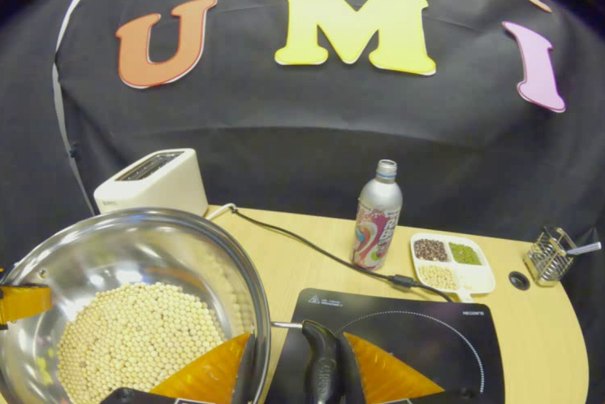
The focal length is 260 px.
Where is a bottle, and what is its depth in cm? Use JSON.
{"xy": [382, 194], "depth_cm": 35.4}
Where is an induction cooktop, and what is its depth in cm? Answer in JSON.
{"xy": [436, 334], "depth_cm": 26.1}
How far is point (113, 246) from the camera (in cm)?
22.9
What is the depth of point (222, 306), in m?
0.21
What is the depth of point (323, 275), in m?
0.43
